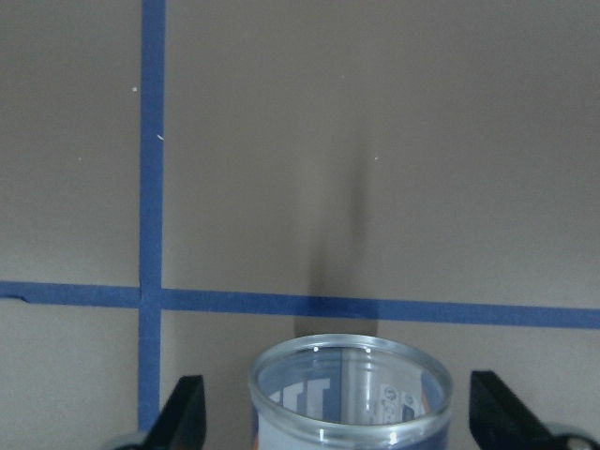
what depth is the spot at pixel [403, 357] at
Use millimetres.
198 millimetres.
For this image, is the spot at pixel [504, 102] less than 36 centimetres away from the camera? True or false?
True.
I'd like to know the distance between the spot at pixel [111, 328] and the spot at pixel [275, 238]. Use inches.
3.4 inches.
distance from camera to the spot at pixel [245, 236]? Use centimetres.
19.6 centimetres.
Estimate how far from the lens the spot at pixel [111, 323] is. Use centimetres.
19.7 centimetres.
